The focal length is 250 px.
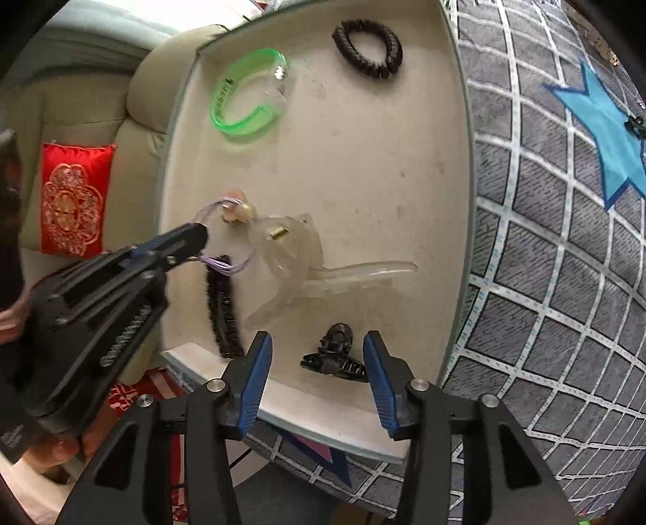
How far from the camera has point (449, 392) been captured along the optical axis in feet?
0.398

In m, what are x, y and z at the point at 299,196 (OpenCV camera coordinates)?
(-0.010, -0.048, 0.144)

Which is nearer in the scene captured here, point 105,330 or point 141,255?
point 105,330

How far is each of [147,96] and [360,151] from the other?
536mm

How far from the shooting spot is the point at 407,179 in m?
0.117

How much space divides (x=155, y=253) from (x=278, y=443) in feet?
0.598

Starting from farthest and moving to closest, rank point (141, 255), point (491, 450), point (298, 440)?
point (298, 440)
point (141, 255)
point (491, 450)

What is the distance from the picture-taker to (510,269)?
0.101 metres

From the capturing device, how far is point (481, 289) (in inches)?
4.30

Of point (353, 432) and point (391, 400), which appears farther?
point (353, 432)

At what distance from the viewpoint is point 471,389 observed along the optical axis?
0.115 meters

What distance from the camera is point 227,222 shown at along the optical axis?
0.167 m

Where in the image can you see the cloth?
(544, 282)

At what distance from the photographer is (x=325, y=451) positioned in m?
0.162

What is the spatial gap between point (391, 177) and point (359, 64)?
0.079 meters

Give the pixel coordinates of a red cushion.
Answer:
(72, 201)

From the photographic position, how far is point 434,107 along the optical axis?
4.07 inches

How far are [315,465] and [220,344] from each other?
0.432 ft

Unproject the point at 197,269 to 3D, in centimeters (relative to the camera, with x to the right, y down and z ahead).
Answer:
(-9.8, -0.5, 18.9)

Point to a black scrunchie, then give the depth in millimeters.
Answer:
(222, 306), 172 millimeters
